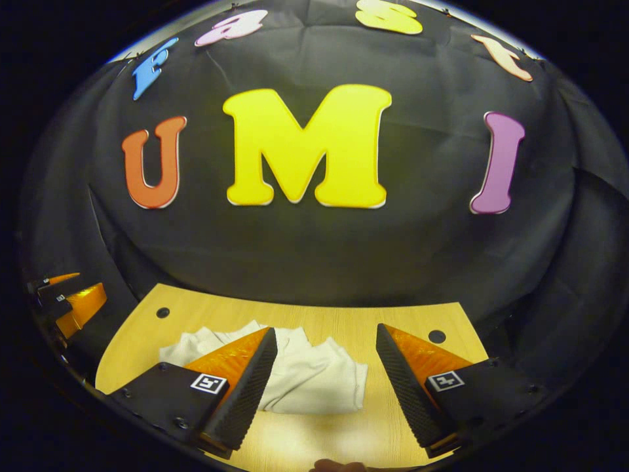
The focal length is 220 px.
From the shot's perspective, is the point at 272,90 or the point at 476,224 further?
the point at 476,224

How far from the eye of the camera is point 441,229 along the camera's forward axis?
0.452 meters

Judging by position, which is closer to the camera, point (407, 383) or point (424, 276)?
point (407, 383)

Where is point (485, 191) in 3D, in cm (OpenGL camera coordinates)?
(41.6, 13.1, -38.0)

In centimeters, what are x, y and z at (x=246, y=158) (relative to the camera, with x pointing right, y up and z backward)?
(-15.5, 19.7, -43.0)

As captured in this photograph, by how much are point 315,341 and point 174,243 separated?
53.8 cm

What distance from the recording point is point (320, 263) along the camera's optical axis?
21.40 inches

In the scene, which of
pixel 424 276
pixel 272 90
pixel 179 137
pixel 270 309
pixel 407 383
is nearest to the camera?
pixel 407 383

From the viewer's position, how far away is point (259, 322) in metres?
0.557

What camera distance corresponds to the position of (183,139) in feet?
1.356

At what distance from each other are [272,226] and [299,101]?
0.336 metres

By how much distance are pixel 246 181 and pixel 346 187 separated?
9.06 inches

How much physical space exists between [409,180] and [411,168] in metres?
0.032

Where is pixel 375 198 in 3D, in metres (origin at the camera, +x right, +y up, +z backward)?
(0.133, 0.092, -0.439)

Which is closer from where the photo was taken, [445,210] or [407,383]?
[407,383]

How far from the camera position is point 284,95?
35.7 centimetres

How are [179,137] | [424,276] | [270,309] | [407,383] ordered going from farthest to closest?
[270,309] > [424,276] > [179,137] > [407,383]

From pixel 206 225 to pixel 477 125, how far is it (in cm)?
74.6

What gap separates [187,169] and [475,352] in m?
0.987

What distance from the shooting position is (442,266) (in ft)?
1.673

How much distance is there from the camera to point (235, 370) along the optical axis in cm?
8.0

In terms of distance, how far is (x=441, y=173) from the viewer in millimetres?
385

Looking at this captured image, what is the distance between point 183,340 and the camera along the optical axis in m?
0.444
